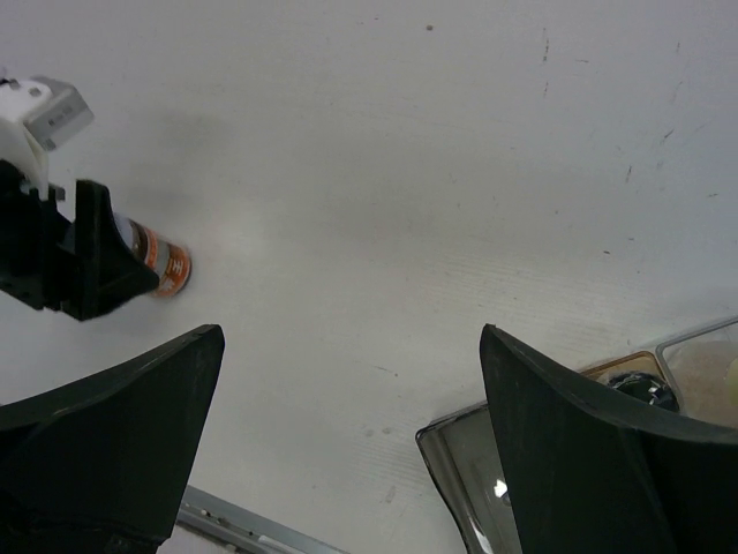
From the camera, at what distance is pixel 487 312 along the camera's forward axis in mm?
383

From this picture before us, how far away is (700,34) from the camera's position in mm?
377

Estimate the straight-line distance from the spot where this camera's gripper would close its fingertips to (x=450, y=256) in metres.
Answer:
0.26

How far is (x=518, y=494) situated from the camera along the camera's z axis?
0.371 feet

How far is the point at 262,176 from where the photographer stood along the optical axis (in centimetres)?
45.0

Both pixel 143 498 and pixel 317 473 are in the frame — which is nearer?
pixel 143 498

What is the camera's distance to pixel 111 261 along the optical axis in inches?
13.18

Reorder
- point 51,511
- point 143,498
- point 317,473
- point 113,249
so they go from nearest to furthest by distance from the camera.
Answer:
point 51,511
point 143,498
point 113,249
point 317,473

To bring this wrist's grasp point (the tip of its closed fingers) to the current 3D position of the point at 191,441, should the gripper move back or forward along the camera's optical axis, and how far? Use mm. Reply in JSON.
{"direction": "back", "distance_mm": 23}

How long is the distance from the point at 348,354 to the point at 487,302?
0.13 metres

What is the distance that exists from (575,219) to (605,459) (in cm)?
34.4

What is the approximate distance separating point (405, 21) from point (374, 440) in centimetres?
39.7

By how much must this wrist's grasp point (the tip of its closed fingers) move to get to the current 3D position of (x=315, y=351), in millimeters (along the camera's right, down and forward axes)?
(-43, 45, 262)

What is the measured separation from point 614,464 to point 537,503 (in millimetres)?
37

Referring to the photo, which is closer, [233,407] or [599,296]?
[599,296]

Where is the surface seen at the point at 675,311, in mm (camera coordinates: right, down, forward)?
(240, 21, 351)

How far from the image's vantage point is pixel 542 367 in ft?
0.35

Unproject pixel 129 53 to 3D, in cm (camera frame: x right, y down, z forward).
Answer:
(-27.5, -26.4, 51.3)

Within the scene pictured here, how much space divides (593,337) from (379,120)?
0.889ft

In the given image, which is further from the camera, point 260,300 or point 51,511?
point 260,300

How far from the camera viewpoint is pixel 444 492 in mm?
331

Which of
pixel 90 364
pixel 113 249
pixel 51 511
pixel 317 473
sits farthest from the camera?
pixel 90 364

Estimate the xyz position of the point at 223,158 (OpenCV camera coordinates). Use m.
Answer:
(-0.151, -0.129, 0.464)

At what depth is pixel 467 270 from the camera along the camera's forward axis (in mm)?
391

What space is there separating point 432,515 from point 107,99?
0.55 meters

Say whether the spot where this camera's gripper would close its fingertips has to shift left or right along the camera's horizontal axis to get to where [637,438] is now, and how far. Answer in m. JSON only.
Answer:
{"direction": "right", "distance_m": 0.045}

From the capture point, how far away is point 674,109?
1.223 ft
